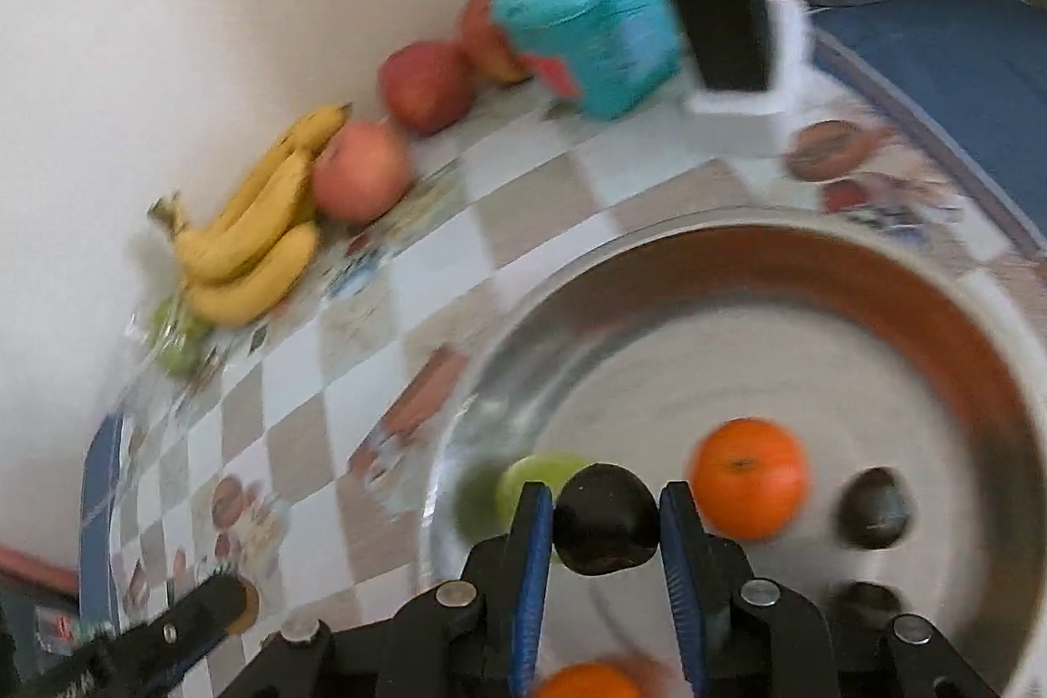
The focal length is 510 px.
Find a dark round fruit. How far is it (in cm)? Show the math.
Pixel: (604, 528)
Edges: (606, 464), (606, 573)
Size in pixels = 573 - 464 = 109 px
Actual size ≈ 2.7 cm
Distance from the camera = focal length · actual size / size in pixels = 510 · 2.7 / 109 = 12.6 cm
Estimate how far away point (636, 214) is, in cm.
24.4
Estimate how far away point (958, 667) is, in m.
0.05
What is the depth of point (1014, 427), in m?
0.12
